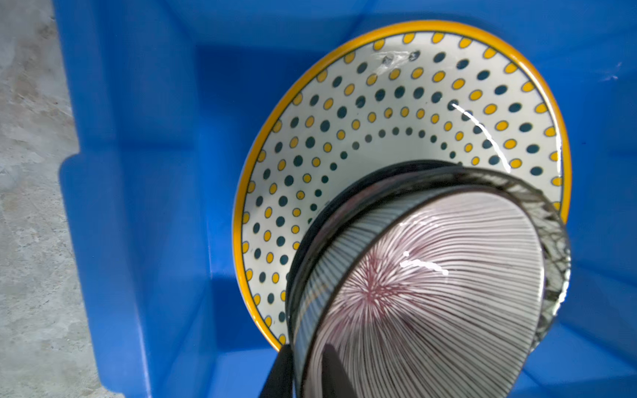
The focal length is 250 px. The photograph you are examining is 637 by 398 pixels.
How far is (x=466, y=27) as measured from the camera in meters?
0.129

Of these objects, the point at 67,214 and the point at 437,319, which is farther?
the point at 437,319

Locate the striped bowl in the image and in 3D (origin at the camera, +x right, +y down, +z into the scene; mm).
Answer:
(417, 293), at (51, 47, 131)

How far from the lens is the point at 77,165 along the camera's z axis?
0.256 ft

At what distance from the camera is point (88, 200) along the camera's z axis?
0.263 feet

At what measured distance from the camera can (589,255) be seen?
23.6 centimetres

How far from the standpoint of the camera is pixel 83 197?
0.080m

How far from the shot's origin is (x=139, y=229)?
0.090 meters

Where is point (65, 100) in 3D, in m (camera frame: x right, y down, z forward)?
(-0.161, -0.058, 0.154)

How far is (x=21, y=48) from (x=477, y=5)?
251 mm

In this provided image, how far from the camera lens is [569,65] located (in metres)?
0.201

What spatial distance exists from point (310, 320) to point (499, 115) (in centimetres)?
15.7

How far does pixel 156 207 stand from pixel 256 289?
0.214ft

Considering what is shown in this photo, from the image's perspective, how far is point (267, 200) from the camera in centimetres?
13.9

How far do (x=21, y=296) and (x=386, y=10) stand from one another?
290 mm

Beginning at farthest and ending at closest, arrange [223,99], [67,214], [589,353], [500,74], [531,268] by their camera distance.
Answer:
[589,353]
[223,99]
[500,74]
[531,268]
[67,214]

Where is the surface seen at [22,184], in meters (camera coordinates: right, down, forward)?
(-0.196, -0.009, 0.155)

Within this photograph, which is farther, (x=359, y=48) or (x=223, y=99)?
(x=223, y=99)

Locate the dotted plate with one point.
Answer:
[379, 101]
